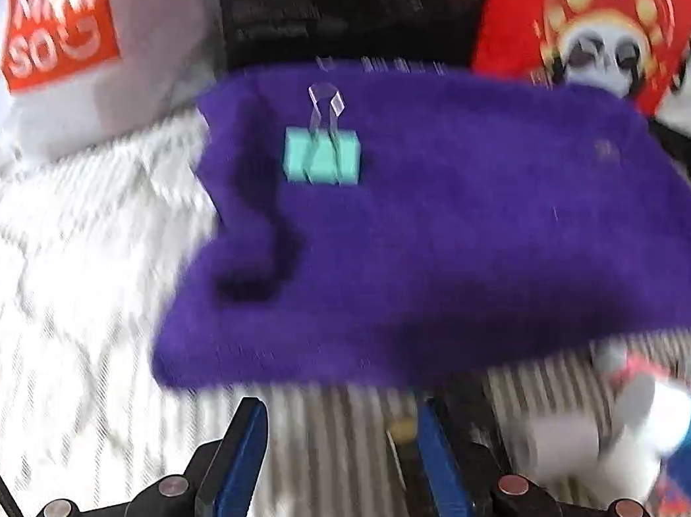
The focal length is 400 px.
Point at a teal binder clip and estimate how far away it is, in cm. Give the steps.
Pixel: (317, 156)
Edges: (285, 132), (357, 135)
Size in the image = sqrt((357 - 285)^2 + (135 - 132)^2) = 72 px
True size ≈ 4.2 cm
Depth = focal length * true size / size in the image = 400 * 4.2 / 72 = 23.3 cm
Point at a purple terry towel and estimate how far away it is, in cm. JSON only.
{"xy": [512, 221], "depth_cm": 22.2}
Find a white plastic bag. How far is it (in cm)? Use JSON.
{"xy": [69, 13], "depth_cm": 14.6}
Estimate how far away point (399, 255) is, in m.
0.203
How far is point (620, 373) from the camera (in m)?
0.166
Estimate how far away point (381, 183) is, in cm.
23.2
